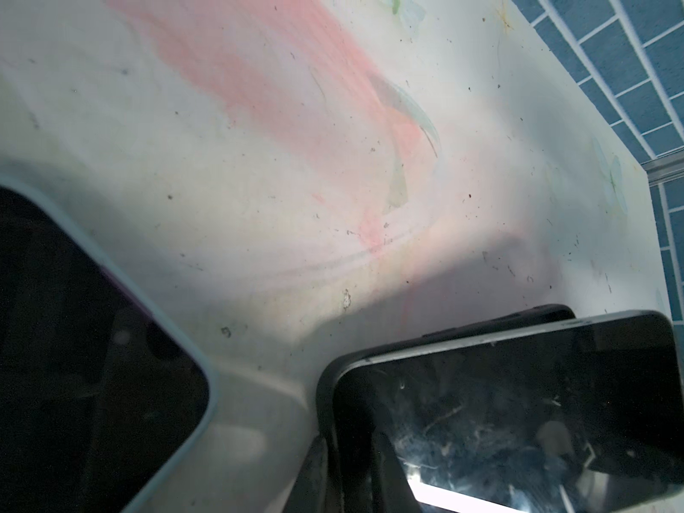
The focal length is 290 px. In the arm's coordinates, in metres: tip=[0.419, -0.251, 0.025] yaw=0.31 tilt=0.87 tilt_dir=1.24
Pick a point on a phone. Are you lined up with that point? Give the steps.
Phone: at (84, 390)
Going straight down, the gripper lands at: (345, 447)
Offset right in the image ≈ -0.068 m
Offset up in the image ≈ 0.022 m
Image right, in the arm's axes = (cos(yaw), sin(yaw)) = (cos(0.31), sin(0.31)) = (0.952, 0.305)
Image up, in the arm's axes = (-sin(yaw), cos(yaw)) = (-0.305, 0.952)
Move = offset right × image right + offset up × image up = -0.068 × (0.952, 0.305) + 0.022 × (-0.305, 0.952) = (-0.071, 0.000) m
Target = tip + move = (0.419, -0.251) + (-0.071, 0.000) = (0.348, -0.251) m
Distance to move = √((-0.071)² + 0.000²) = 0.071 m
Lined up (within 0.02 m)? 0.071 ≥ 0.02, so no
